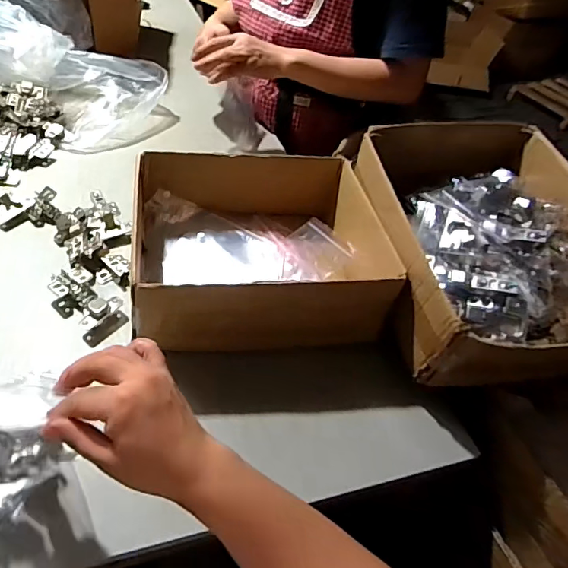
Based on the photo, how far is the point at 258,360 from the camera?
0.656 meters

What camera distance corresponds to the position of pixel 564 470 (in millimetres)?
656

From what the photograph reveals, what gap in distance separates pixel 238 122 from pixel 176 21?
0.625 metres

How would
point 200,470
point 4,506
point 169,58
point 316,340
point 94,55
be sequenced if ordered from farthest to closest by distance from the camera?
point 169,58 > point 94,55 > point 316,340 > point 4,506 > point 200,470

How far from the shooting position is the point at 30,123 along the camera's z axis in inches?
30.78

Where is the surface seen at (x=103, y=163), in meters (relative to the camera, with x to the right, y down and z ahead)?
(-0.331, -0.220, 0.806)

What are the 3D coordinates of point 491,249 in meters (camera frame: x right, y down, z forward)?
(0.242, -0.049, 0.631)

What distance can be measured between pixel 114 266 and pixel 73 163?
0.271 metres

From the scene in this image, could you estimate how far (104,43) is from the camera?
39.03 inches

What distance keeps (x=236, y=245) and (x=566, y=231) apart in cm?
44.0

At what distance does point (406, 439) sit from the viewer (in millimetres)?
615

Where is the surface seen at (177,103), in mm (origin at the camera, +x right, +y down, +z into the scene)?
(-237, -398, 984)

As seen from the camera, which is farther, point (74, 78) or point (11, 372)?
point (74, 78)

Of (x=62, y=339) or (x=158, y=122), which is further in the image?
(x=158, y=122)

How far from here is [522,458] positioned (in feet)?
1.938

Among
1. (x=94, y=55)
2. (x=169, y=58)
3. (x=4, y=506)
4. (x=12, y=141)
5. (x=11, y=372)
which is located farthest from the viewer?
(x=169, y=58)

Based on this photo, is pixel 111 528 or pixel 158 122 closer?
pixel 111 528

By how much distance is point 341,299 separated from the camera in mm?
585

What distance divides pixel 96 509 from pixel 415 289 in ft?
1.334

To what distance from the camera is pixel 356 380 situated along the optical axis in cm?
66.4

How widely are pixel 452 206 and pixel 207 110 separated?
1.852ft

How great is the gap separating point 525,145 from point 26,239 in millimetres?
744

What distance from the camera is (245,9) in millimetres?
884
